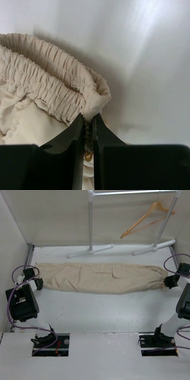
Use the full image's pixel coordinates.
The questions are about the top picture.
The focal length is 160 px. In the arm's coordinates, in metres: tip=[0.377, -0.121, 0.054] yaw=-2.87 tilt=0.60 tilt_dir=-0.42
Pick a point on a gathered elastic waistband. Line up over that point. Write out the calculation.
Gathered elastic waistband: at (46, 88)
Going straight down, the gripper lands at: (102, 102)
Error right in the image ≈ -0.045 m
Error up in the image ≈ 0.022 m
Image right, in the arm's axes = (cos(yaw), sin(yaw)) = (cos(-2.87), sin(-2.87)) = (-0.963, -0.268)
Image up, in the arm's axes = (-sin(yaw), cos(yaw)) = (0.268, -0.963)
Move = error right * image right + error up * image up = -0.045 * (-0.963, -0.268) + 0.022 * (0.268, -0.963) = (0.049, -0.009) m
Target = tip + move = (0.377, -0.121) + (0.049, -0.009) = (0.426, -0.130) m
Length of the move = sqrt(0.049^2 + (-0.009)^2) = 0.050 m
Lined up already (within 0.02 m)? 0.050 >= 0.02, so no
